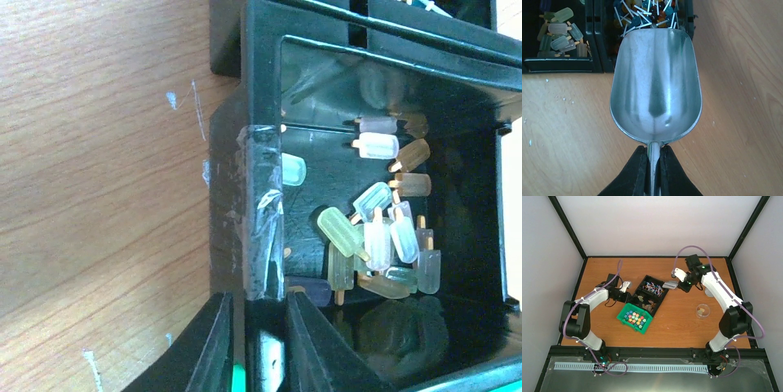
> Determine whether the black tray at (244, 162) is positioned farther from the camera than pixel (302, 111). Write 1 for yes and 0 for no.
0
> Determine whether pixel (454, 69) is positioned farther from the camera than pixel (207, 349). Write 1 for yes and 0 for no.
1
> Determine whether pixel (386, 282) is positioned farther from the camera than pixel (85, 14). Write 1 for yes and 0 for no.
1
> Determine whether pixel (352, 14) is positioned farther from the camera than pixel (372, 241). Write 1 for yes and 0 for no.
0
